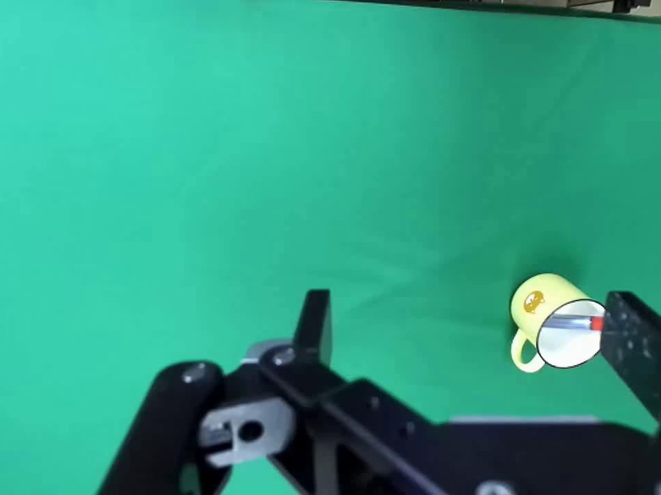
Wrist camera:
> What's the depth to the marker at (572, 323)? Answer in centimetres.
about 59.4 centimetres
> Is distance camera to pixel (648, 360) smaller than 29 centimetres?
yes
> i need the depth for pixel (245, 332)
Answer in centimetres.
about 62.8 centimetres
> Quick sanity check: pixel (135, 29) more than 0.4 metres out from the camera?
yes
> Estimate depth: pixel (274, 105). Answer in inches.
about 20.8 inches
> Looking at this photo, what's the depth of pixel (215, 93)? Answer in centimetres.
about 51.9 centimetres
